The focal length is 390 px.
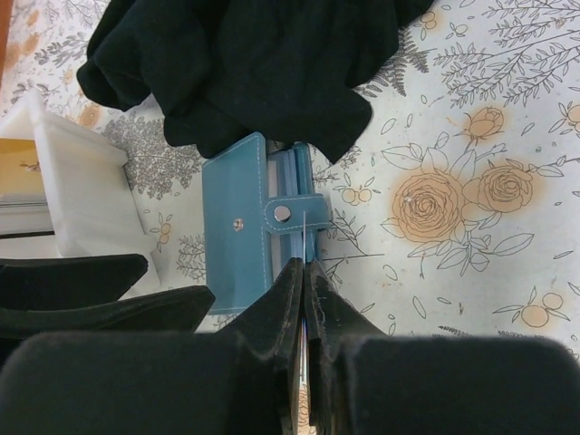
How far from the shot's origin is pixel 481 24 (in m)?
0.229

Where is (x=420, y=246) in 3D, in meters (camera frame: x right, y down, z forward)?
(0.074, 0.017, 0.217)

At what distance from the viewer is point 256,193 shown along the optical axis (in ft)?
0.740

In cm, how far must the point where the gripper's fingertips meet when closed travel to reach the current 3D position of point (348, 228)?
9.6

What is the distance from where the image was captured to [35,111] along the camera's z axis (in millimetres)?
283

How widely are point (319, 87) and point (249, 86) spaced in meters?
0.040

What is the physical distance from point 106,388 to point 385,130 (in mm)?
233

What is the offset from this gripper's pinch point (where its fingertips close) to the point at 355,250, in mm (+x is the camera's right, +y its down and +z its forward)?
(34, 0, 85)

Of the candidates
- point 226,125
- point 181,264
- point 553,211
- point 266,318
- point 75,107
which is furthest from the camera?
point 75,107

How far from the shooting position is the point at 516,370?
0.101 ft

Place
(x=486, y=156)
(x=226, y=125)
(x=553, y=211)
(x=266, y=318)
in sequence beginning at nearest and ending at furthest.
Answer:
(x=266, y=318) → (x=553, y=211) → (x=486, y=156) → (x=226, y=125)

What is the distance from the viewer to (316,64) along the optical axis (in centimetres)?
22.5

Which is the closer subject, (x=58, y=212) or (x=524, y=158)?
(x=524, y=158)

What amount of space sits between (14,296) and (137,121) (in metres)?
0.197

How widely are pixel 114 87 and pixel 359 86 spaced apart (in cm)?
16.9

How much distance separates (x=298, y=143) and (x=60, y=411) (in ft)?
0.789

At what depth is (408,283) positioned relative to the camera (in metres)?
0.216

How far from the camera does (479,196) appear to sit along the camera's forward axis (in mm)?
208

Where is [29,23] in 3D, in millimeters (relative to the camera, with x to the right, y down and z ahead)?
(-315, -235, 486)

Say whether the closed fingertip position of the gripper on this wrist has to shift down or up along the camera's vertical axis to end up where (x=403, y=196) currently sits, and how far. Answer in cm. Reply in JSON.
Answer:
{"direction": "up", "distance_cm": 3.3}

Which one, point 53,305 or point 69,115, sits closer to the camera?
point 53,305

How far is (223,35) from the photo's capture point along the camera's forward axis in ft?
0.782

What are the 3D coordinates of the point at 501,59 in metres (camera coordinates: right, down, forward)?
(0.121, -0.091, 0.219)

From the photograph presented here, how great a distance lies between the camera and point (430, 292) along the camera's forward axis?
0.687 feet

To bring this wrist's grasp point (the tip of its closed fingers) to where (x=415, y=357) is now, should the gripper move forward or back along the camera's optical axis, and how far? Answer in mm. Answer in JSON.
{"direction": "back", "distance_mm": 117}

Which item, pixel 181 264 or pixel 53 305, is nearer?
pixel 53 305

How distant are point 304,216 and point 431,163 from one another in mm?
80
